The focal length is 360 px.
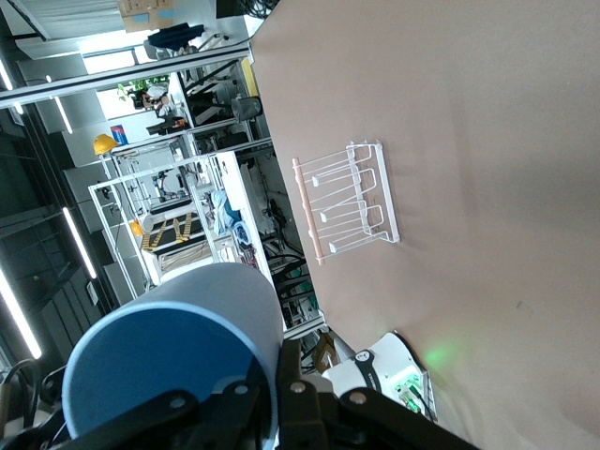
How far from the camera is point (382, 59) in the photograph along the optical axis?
70.1 cm

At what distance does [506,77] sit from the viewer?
0.477m

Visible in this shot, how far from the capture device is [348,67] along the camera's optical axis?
32.42 inches

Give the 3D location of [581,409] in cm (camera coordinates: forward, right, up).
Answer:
(53.5, 41.5, -27.2)

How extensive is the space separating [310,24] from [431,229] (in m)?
0.604

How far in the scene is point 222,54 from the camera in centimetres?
146.2

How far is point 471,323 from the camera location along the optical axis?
0.712 metres

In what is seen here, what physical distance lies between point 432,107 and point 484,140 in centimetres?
11.9

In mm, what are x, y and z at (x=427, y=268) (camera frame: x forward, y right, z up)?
(788, 273, -92)

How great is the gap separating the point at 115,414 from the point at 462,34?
599 mm

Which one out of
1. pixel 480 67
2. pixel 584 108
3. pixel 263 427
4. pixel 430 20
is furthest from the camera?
pixel 430 20

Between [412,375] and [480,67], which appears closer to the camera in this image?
[480,67]

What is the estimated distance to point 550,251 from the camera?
0.499 m

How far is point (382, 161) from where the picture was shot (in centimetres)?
80.9

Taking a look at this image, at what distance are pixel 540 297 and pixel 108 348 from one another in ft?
1.930

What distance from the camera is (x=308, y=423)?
0.093 meters

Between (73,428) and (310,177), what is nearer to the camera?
(73,428)
